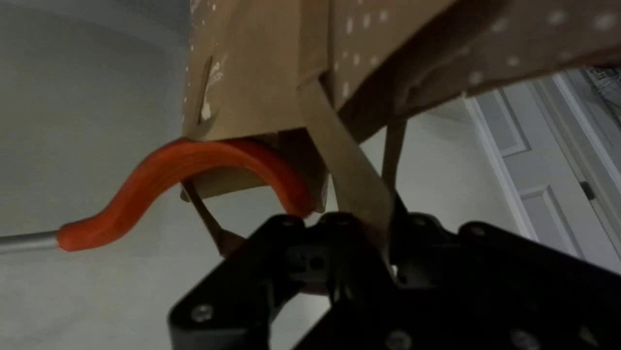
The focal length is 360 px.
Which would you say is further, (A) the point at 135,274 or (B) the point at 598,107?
(B) the point at 598,107

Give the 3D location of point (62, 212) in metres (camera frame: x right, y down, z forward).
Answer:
(-0.310, 0.045, 0.442)

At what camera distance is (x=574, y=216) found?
1593 millimetres

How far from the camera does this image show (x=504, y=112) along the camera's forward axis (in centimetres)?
176.5

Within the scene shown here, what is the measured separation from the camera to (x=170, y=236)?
495 millimetres

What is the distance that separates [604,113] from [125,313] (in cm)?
228.4

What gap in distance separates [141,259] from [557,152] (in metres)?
1.836

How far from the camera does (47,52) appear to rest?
51.8 cm

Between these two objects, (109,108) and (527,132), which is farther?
(527,132)

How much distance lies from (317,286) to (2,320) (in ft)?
1.400

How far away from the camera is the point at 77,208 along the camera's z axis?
0.452m

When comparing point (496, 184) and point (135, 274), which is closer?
point (135, 274)

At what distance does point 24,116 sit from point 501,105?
6.174ft

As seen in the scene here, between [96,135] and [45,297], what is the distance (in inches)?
8.60

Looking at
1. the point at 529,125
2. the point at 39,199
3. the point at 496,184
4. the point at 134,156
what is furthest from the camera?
the point at 529,125

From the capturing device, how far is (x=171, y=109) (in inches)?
22.86

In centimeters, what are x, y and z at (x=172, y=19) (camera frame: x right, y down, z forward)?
(-26.3, -29.4, 66.7)

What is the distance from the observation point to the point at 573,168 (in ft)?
5.653

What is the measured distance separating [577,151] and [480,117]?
1.000 metres

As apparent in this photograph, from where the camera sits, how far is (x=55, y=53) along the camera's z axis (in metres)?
0.523

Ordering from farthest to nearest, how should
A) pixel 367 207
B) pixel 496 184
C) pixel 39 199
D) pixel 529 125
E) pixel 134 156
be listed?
pixel 529 125 > pixel 496 184 > pixel 134 156 > pixel 39 199 > pixel 367 207

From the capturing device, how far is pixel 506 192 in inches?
38.43

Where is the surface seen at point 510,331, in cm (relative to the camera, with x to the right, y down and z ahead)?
(3.9, 3.1, 7.1)
